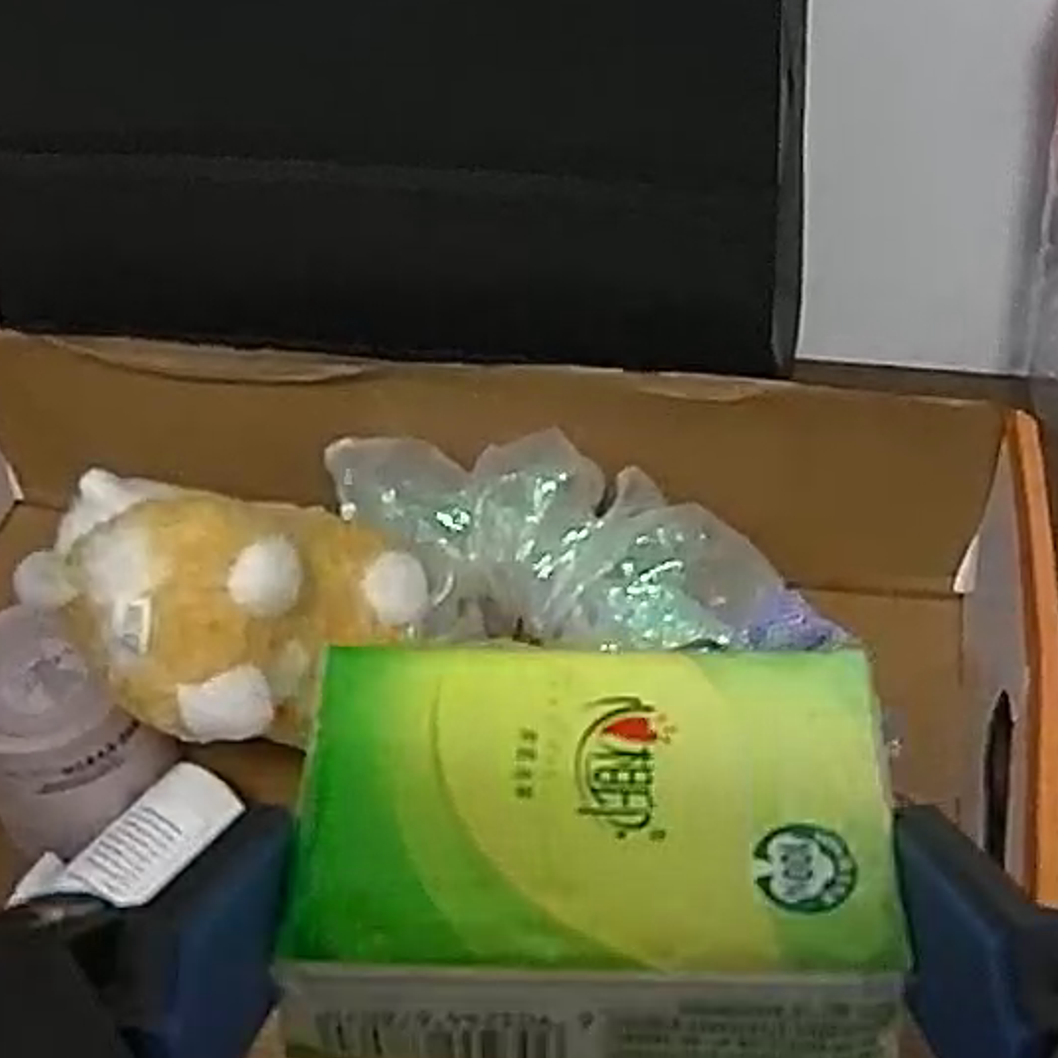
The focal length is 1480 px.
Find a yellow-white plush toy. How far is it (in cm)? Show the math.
Position in the image: (194, 588)
Endpoints: (201, 744), (241, 498)
Size in the image = sqrt((241 - 201)^2 + (744 - 498)^2) = 249 px
Actual size ≈ 5.6 cm
Depth = focal length * actual size / size in the image = 1480 * 5.6 / 249 = 33.3 cm
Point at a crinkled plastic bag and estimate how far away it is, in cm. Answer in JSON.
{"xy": [570, 540], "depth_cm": 38.1}
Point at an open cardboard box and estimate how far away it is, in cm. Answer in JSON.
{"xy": [1035, 566], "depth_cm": 33.4}
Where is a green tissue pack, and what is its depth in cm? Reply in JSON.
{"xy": [592, 807], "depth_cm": 14.0}
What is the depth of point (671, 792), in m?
0.141
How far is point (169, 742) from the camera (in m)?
0.366
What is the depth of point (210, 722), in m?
0.317
